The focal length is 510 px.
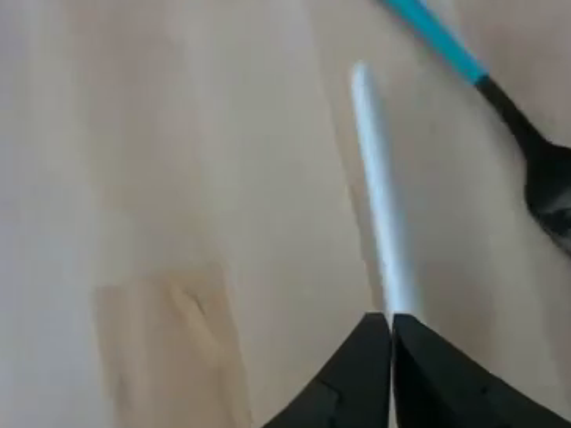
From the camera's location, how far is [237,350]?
0.155 meters

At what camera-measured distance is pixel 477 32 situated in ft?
0.514

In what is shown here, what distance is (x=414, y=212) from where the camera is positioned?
0.496 feet

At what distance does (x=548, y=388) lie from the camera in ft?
0.443

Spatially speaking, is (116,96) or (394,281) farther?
(116,96)

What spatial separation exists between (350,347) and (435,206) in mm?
78

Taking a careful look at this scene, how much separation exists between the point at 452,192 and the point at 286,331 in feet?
0.216

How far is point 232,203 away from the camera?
0.163 metres

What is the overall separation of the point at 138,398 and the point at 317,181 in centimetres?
8.7

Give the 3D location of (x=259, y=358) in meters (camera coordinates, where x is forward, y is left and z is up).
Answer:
(0.153, 0.008, -0.044)

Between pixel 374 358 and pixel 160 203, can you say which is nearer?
pixel 374 358

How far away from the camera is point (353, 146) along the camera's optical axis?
15.8 centimetres

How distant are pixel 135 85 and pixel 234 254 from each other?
0.066 m

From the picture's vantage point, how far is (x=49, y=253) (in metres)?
0.173

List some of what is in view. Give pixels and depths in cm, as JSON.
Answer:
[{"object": "white-handled utensil", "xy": [383, 209], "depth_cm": 15.2}]

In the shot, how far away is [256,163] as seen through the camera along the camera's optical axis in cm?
16.4

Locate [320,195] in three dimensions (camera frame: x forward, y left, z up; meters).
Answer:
(0.158, -0.011, 0.006)

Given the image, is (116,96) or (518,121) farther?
(116,96)
